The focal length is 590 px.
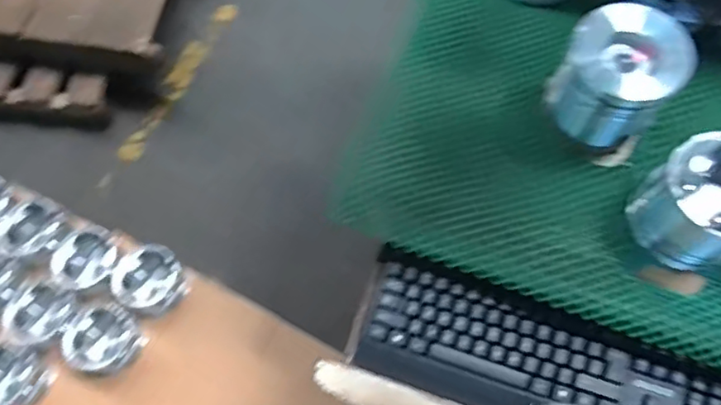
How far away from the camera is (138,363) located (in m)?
1.137

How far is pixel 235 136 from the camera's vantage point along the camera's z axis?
61.53 inches

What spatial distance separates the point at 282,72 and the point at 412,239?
1.093 metres

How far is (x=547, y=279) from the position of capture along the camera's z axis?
618mm

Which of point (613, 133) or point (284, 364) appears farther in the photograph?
point (284, 364)

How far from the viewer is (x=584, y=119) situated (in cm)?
65.1

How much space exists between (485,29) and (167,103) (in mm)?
1141

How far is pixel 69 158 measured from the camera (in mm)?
1595

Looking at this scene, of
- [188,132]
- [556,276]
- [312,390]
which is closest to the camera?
[556,276]

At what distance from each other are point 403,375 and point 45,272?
76.7cm

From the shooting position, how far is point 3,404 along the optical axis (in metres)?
1.027

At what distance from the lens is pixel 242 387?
1.110m

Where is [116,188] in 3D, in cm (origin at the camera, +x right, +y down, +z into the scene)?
(-63.9, -3.8, 155.5)

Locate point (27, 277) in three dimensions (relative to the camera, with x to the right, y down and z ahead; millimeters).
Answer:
(-632, 142, 1125)

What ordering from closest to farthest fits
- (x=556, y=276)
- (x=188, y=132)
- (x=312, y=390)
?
(x=556, y=276) → (x=312, y=390) → (x=188, y=132)

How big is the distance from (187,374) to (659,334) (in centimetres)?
84.7

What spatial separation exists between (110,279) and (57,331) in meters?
0.126

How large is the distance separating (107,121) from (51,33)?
251mm

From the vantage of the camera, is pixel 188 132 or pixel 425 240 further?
pixel 188 132

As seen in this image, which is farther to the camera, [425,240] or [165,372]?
[165,372]

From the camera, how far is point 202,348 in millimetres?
1147

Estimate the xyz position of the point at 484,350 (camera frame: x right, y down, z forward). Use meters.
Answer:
(0.141, 0.168, 0.676)

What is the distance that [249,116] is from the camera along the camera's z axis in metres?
1.586
